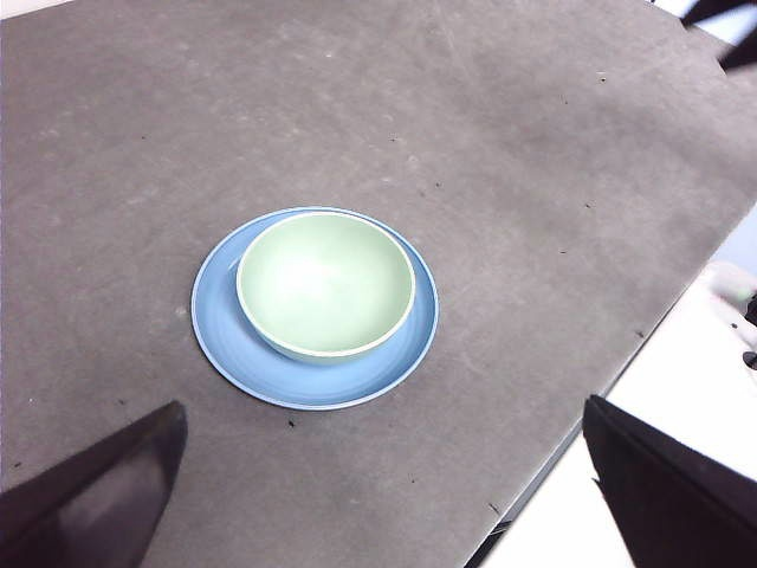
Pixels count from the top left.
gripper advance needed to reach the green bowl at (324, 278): 34.7 cm
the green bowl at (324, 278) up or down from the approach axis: down
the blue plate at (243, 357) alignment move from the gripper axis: 11.5 cm to the left, 13.1 cm down
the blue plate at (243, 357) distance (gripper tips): 32.1 cm
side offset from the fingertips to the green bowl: 5.8 cm to the left
